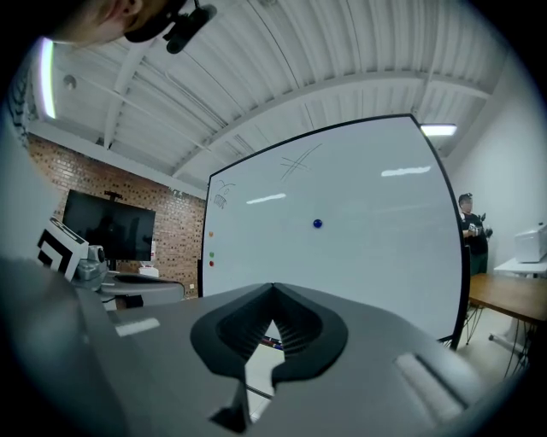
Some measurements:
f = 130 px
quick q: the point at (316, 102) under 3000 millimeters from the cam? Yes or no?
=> Yes.
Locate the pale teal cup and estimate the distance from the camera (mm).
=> Not in frame.
